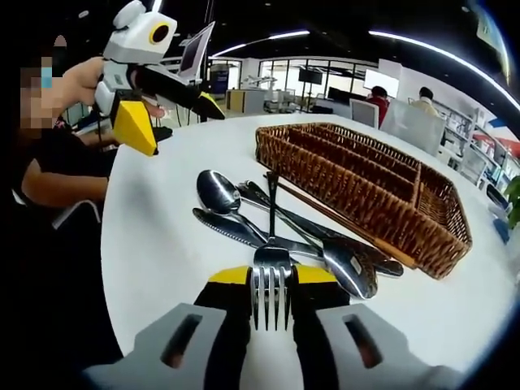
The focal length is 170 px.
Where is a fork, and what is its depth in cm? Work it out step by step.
Pixel: (271, 259)
Edges: (256, 251), (288, 251)
Apparent size = 288 - 256 = 32 px
Real size ~ 2.3 cm
Depth = focal length * real size / apparent size = 170 * 2.3 / 32 = 12.2 cm
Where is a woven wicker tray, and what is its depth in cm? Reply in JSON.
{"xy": [400, 201], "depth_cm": 12.7}
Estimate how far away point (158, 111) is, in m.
0.177
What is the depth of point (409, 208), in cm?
12.0
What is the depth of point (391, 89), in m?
1.889
